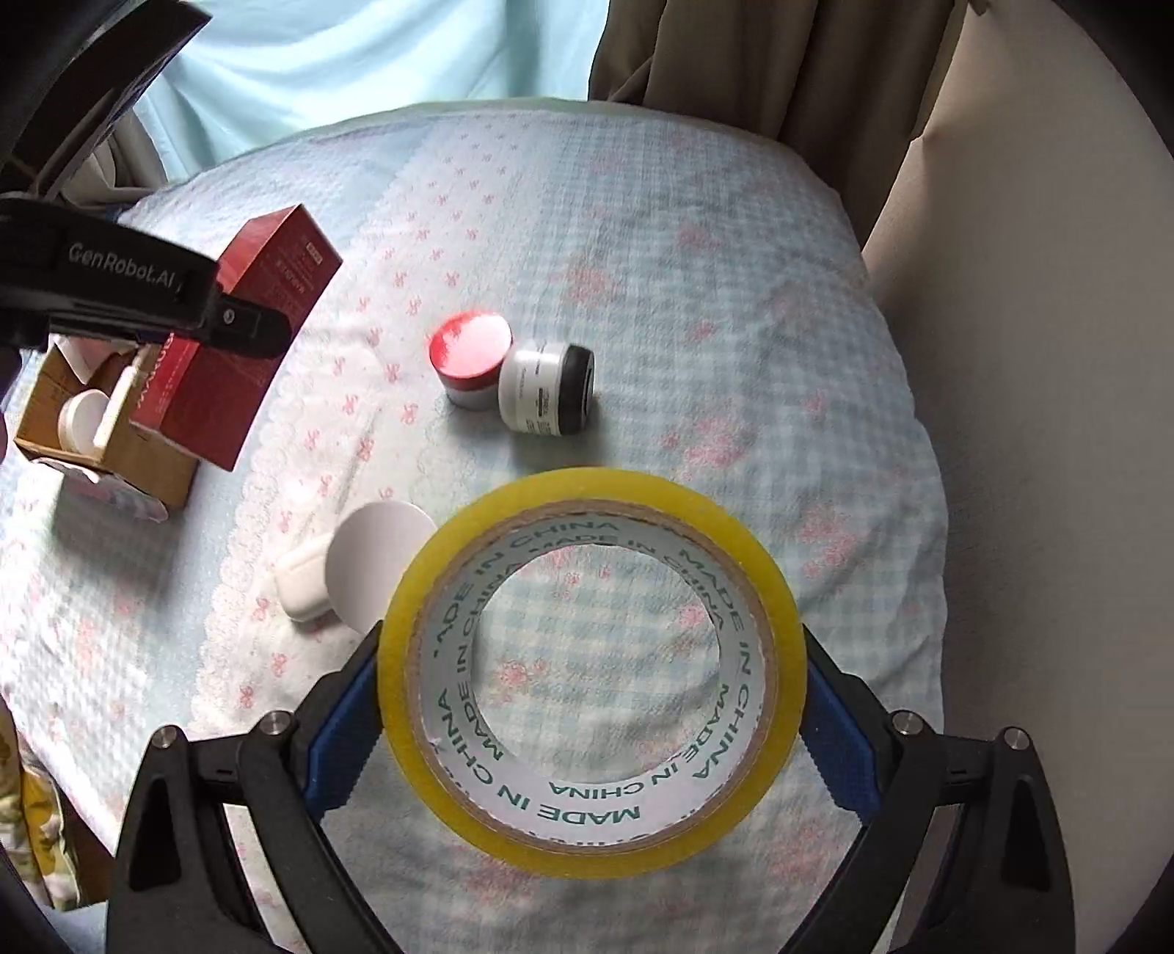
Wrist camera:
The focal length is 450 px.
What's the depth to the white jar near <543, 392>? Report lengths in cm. 24
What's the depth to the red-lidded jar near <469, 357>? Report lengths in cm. 26
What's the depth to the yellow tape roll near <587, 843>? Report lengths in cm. 8
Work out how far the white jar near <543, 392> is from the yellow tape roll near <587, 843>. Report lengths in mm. 211
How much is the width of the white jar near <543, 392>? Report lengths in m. 0.05
